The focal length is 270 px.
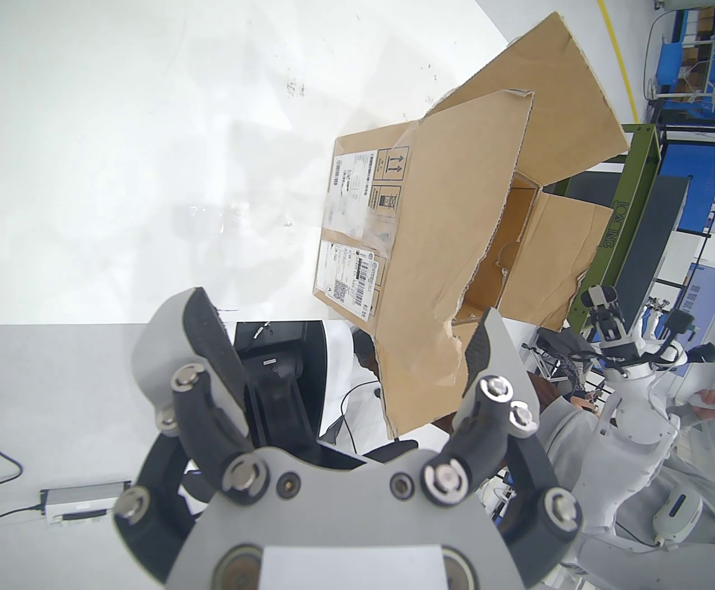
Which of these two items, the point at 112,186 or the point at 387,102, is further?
the point at 387,102

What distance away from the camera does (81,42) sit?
204 mm

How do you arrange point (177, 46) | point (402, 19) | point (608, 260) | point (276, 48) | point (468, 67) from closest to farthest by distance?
point (177, 46)
point (276, 48)
point (402, 19)
point (468, 67)
point (608, 260)

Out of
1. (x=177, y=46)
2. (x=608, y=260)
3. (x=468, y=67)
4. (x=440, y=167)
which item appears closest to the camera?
(x=440, y=167)

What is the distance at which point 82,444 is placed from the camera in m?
0.831

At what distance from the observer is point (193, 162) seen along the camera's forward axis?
289 millimetres

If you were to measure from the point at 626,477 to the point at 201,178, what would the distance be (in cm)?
81.1

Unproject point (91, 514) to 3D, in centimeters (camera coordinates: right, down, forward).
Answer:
(-91.9, 77.8, 84.7)

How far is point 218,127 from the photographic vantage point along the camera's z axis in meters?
0.290

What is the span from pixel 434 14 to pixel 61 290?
630 mm

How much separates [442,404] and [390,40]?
526 mm

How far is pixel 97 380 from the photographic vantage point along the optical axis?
0.812 metres

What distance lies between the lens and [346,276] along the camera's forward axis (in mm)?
369

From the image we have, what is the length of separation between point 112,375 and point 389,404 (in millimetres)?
976

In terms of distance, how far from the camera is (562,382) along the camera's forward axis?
8.624 feet

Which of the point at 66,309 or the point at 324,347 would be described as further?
the point at 324,347

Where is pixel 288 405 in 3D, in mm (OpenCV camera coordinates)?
(-194, 353, 865)

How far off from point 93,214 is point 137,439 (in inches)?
41.17

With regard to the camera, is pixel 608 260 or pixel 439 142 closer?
pixel 439 142

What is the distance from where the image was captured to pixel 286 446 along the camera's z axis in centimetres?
79.3

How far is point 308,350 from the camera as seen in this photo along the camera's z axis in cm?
92.4

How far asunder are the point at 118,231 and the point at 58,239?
0.172 feet

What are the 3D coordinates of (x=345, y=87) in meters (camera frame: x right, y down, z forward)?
(-0.003, -0.289, 0.355)
